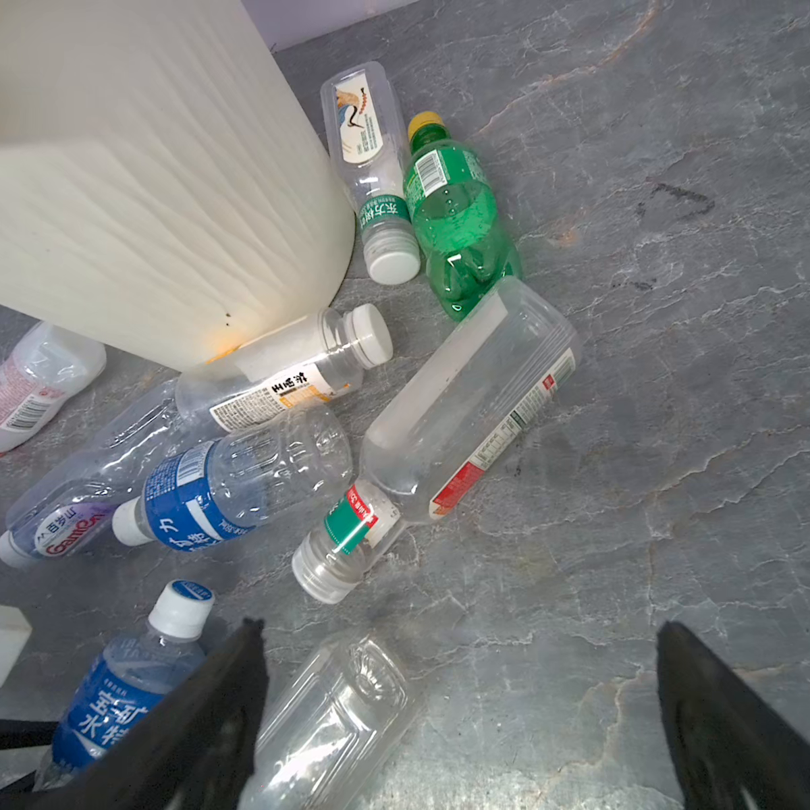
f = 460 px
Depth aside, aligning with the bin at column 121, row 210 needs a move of 6.5 inches left and 2.4 inches up.
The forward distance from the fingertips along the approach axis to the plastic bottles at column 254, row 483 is 6.4 inches.
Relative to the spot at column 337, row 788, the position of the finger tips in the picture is higher.
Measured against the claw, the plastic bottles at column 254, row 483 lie left.
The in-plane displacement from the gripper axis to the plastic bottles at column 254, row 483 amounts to 4.8 inches left and 3.3 inches down.
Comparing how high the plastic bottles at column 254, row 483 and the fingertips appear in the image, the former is higher.
